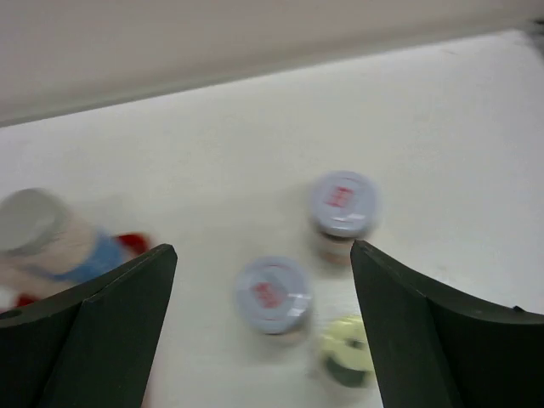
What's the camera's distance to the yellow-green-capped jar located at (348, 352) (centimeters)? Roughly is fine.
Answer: Its depth is about 22cm.
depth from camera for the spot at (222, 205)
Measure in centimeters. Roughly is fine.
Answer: It's 42cm away.
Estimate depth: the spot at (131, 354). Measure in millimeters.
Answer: Somewhere near 104mm.
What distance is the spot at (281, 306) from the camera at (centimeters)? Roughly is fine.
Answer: Around 26cm.
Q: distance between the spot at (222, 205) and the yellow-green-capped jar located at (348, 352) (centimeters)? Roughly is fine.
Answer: Close to 25cm.
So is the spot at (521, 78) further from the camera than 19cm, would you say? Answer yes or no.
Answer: yes
